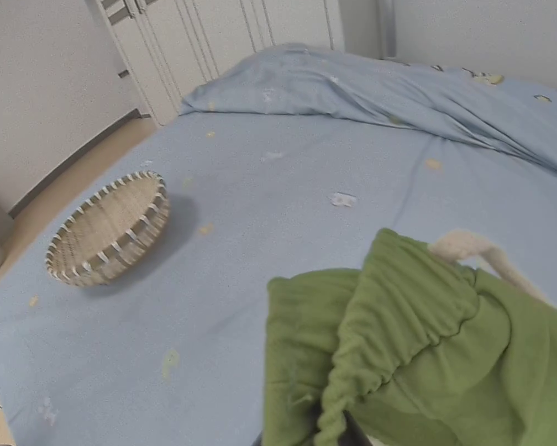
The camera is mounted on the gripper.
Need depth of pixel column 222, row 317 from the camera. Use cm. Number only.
36.7
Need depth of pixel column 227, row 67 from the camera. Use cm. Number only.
142.0
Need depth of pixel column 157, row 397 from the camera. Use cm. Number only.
30.4
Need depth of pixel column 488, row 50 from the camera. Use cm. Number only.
108.7
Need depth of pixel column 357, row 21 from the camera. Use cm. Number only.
108.7
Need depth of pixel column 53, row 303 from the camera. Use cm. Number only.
49.3
